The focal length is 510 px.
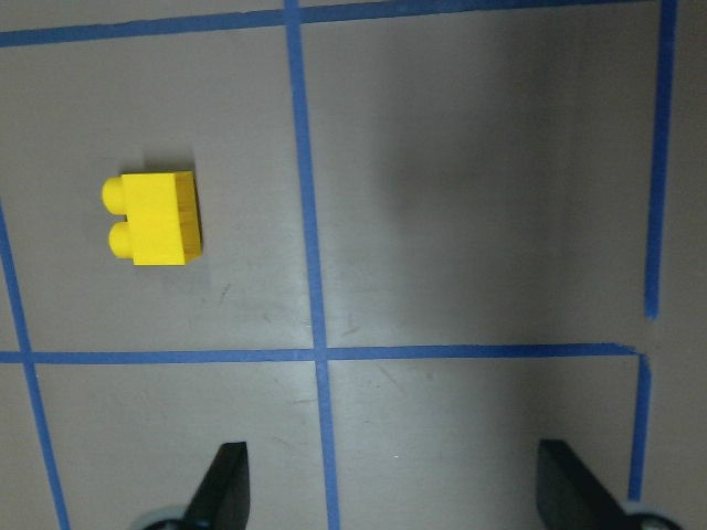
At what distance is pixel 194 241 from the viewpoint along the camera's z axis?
0.370 metres

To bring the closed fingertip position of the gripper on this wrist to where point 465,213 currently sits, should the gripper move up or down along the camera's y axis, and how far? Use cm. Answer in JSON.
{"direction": "up", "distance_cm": 9.5}

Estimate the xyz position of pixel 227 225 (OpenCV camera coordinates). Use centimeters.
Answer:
(-9.5, -3.1, 37.7)

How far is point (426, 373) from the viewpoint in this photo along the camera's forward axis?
0.392 m

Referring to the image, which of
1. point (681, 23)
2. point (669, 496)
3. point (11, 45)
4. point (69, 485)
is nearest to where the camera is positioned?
point (681, 23)

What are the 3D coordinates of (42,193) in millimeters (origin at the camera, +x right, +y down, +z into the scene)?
(-234, -55, 381)

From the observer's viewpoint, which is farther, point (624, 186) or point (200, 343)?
point (200, 343)

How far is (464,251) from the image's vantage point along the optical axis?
1.207 feet

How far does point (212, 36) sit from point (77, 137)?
4.85 inches

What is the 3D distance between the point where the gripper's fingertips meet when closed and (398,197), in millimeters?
229

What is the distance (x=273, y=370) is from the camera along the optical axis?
15.82 inches

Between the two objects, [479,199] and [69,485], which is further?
[69,485]

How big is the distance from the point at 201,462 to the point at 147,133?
0.872 ft

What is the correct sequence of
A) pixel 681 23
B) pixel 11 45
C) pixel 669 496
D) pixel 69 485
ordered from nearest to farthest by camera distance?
pixel 681 23 < pixel 11 45 < pixel 669 496 < pixel 69 485

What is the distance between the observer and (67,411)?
0.425 metres

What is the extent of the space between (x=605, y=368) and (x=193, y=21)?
382mm

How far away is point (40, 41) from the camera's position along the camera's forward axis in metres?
0.354

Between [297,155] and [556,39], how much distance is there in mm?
186

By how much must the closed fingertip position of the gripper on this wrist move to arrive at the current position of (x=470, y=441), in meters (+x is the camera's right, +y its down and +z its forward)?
(0.077, 0.079, 0.243)

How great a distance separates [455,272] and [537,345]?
83 mm

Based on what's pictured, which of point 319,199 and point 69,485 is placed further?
point 69,485

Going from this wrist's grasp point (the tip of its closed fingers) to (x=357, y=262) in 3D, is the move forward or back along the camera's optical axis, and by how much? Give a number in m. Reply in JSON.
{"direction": "forward", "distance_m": 0.216}

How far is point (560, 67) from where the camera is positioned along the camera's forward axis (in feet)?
1.094

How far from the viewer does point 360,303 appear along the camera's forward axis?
383mm

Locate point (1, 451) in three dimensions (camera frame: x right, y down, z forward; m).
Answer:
(-0.305, 0.158, 0.439)

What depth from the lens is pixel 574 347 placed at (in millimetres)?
378

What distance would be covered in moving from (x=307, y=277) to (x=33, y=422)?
270 millimetres
